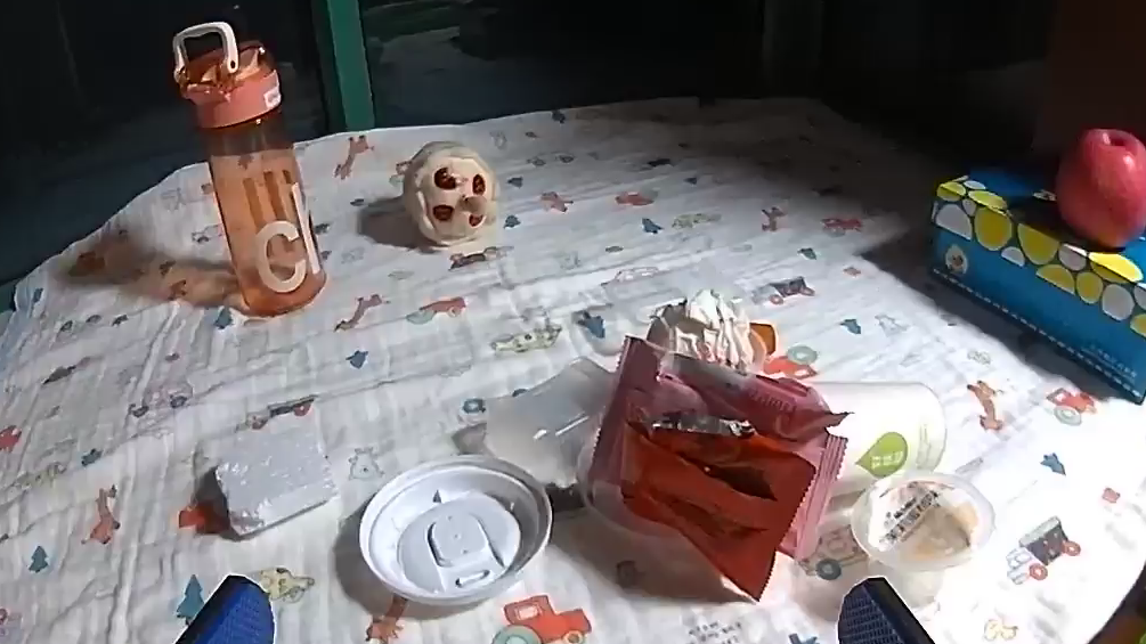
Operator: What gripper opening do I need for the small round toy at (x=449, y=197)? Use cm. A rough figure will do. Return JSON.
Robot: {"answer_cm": 8}
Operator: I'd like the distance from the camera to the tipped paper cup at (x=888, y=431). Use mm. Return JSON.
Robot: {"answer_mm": 318}
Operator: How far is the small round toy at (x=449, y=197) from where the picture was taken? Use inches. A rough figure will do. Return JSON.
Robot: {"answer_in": 22}
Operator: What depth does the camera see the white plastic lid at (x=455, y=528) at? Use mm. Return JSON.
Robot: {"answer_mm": 352}
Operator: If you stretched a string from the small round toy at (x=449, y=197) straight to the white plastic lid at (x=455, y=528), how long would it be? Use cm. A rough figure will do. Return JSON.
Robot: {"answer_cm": 32}
